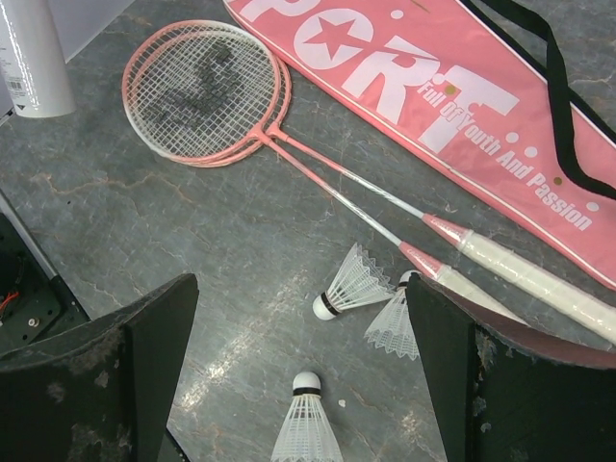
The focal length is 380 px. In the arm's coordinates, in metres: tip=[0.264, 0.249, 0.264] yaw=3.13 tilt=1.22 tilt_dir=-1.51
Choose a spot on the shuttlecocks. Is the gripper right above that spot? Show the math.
Shuttlecocks: pixel (351, 283)
Where the gripper would land: (352, 335)
Gap right in the image ≈ 0.006 m
Gap up in the image ≈ 0.043 m
Image right, in the arm's axes = (cos(yaw), sin(yaw)) = (cos(3.13), sin(3.13)) = (-1.000, 0.012)
Image up, in the arm's axes = (-sin(yaw), cos(yaw)) = (-0.012, -1.000)
Move = gap right × image right + gap up × image up = 0.006 × (-1.000, 0.012) + 0.043 × (-0.012, -1.000) = (-0.007, -0.043) m
Goal = tip + move = (0.264, 0.249) + (-0.007, -0.043) = (0.257, 0.206) m
Length of the move = √((-0.007)² + (-0.043)²) = 0.044 m
Lined up (within 0.02 m)? 0.044 ≥ 0.02, so no
